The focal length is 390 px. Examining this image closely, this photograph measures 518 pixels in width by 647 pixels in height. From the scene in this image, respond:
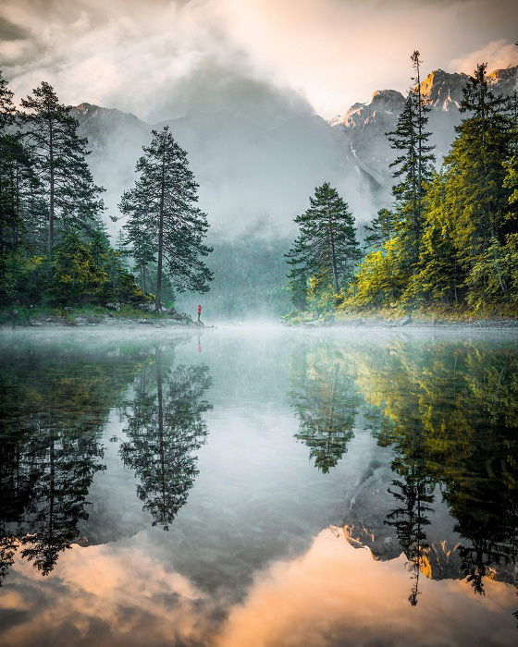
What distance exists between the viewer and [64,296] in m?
31.3

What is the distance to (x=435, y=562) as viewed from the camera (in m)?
2.08

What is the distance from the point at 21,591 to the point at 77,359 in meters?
11.7

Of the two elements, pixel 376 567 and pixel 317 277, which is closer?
pixel 376 567

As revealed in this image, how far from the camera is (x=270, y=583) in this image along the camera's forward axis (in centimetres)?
187

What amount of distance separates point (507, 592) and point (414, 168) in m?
41.0

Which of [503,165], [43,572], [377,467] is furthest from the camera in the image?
[503,165]

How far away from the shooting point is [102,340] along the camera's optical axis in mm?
22781

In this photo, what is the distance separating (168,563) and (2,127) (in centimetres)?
3191

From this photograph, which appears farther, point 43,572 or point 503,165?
point 503,165

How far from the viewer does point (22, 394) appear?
6.67 metres

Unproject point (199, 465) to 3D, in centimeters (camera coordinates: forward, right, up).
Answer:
(351, -54, -129)

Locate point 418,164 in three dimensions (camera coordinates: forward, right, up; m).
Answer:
(36.56, 15.11, 15.02)

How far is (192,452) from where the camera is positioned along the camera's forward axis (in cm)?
386

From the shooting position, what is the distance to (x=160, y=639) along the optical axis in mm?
1490

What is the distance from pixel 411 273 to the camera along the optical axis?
37625mm

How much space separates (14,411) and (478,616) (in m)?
5.79

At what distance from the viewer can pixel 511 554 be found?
2084 mm

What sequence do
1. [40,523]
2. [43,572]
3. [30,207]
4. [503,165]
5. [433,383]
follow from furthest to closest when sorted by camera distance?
[30,207] → [503,165] → [433,383] → [40,523] → [43,572]

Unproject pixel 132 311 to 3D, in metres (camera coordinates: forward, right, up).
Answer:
(35.25, -11.53, 1.06)

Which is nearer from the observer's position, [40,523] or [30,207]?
[40,523]

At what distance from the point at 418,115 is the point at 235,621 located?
43.3 meters

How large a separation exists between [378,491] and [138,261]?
165 feet
